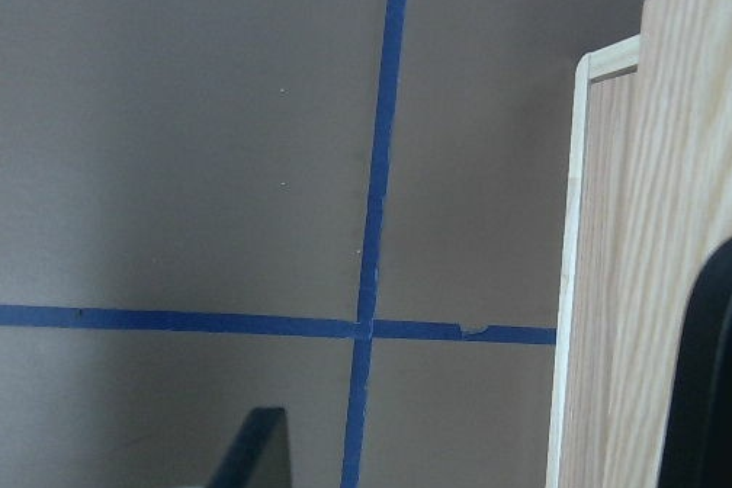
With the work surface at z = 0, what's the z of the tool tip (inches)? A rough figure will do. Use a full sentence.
The tool tip's height over the work surface is 8 inches.
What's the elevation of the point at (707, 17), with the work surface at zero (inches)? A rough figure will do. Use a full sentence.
The point at (707, 17) is 6 inches above the work surface.
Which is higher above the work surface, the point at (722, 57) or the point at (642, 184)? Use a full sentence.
The one that's higher is the point at (722, 57).
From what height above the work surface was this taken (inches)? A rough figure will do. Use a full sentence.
The camera is 14 inches above the work surface.
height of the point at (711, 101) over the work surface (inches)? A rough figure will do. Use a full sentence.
The point at (711, 101) is 6 inches above the work surface.
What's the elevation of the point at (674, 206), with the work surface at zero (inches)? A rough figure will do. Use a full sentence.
Relative to the work surface, the height of the point at (674, 206) is 6 inches.
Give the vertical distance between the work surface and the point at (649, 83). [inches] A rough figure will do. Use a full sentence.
Measured up from the work surface, the point at (649, 83) is at 5 inches.
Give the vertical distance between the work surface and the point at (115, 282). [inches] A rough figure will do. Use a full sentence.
Measured up from the work surface, the point at (115, 282) is at 0 inches.
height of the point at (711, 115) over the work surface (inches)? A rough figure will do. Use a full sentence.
The point at (711, 115) is 6 inches above the work surface.
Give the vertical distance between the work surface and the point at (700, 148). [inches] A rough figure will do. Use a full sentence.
Measured up from the work surface, the point at (700, 148) is at 6 inches.
